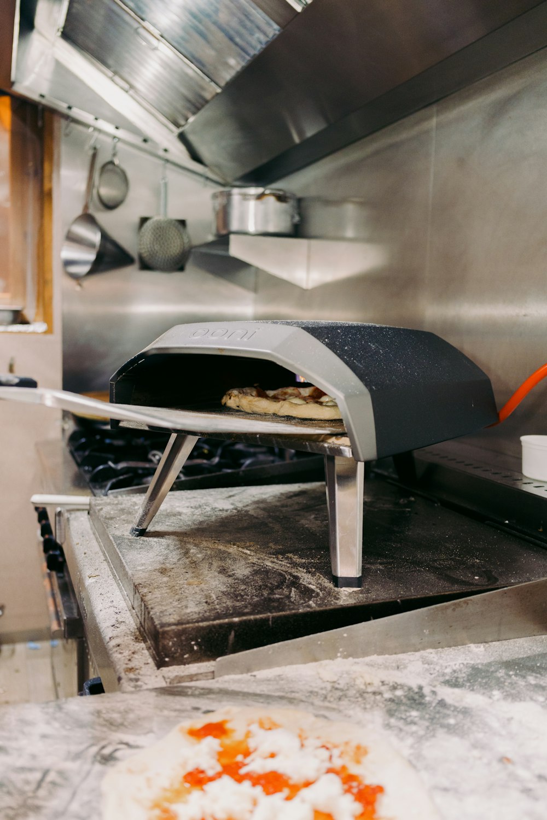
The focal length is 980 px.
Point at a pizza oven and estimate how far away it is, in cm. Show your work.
Position in the image: (333, 361)
Opposite edges: (110, 390), (494, 413)
Size in pixels = sqrt((494 - 110)**2 + (413 - 390)**2) = 385 px
Physical size ~ 68.1 cm
Distance = focal length * physical size / size in pixels = 980 * 68.1 / 385 = 173.3 cm
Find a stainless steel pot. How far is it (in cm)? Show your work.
Position in the image: (255, 211)
Opposite edges: (213, 209), (297, 213)
Size in pixels = sqrt((297 - 213)**2 + (213 - 209)**2) = 84 px
Physical size ~ 25.4 cm
Distance = focal length * physical size / size in pixels = 980 * 25.4 / 84 = 296.3 cm
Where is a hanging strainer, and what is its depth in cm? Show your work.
Position in the image: (164, 238)
Opposite edges: (163, 164), (165, 270)
Size in pixels = sqrt((165 - 163)**2 + (270 - 164)**2) = 106 px
Physical size ~ 36.9 cm
Distance = focal length * physical size / size in pixels = 980 * 36.9 / 106 = 341.2 cm
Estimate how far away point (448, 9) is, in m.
1.99
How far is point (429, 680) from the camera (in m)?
1.56
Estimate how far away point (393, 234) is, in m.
2.54
